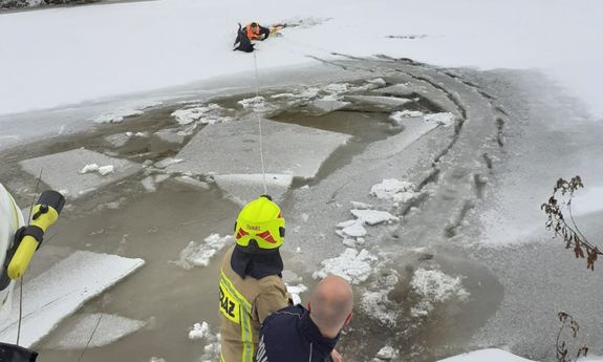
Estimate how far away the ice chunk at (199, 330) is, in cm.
378.7
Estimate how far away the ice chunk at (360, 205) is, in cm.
527.3
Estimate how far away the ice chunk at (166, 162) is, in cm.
647.7
